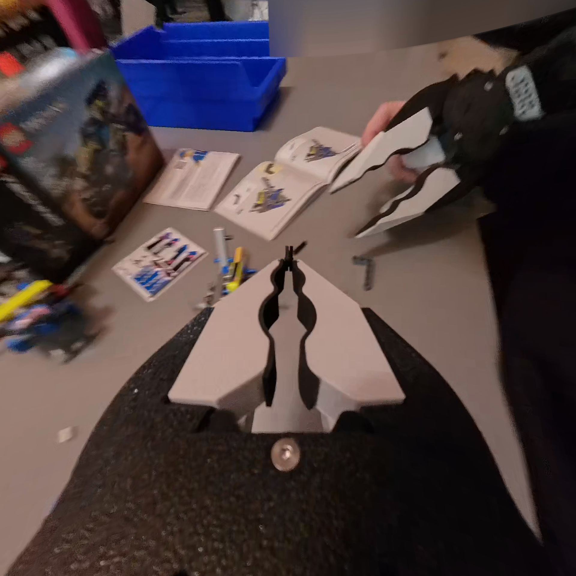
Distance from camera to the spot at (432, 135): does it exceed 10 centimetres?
yes
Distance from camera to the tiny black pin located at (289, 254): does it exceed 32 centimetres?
no
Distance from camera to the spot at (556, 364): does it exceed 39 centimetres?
no
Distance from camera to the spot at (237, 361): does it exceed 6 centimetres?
yes
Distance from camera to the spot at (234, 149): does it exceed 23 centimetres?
yes
